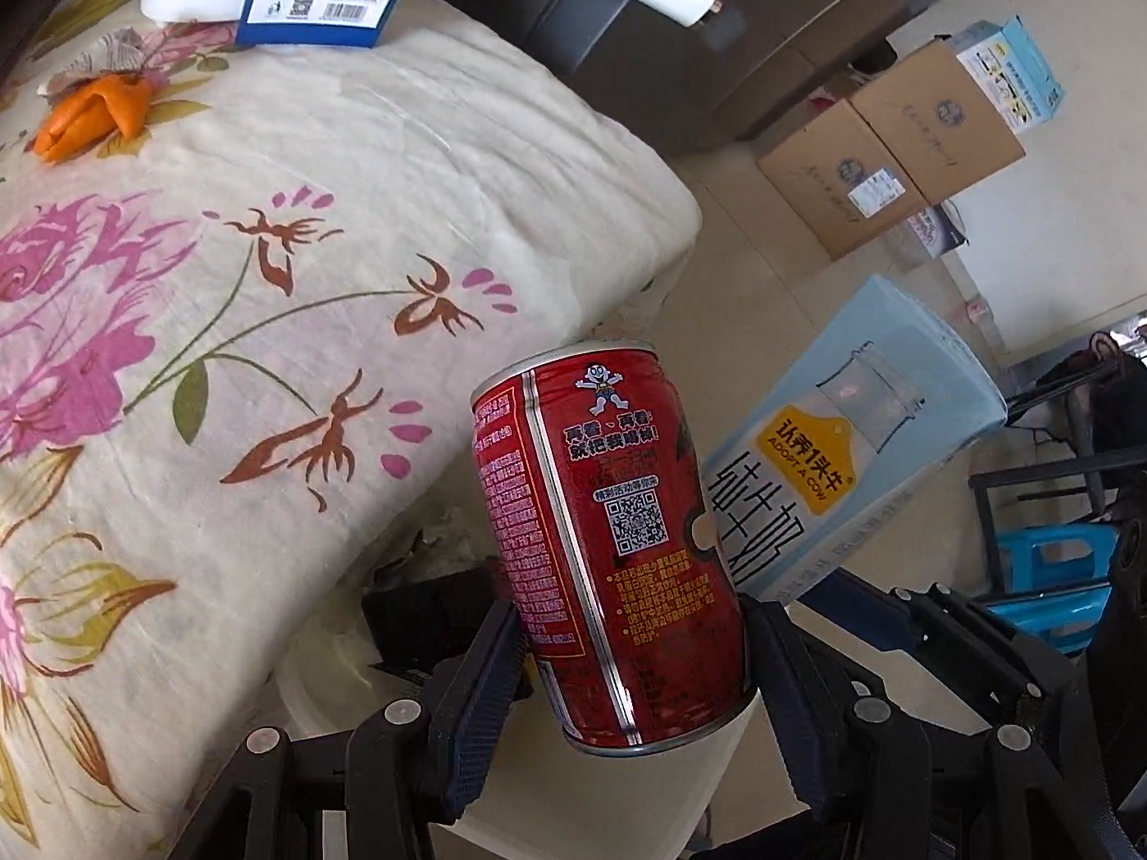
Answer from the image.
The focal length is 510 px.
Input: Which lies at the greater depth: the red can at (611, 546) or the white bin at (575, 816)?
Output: That's the white bin.
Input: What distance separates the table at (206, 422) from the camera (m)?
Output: The camera is 0.109 m from the table at (206, 422).
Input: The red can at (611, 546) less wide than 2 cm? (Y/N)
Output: N.
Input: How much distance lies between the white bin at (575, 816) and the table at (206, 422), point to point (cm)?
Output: About 23.3 cm.
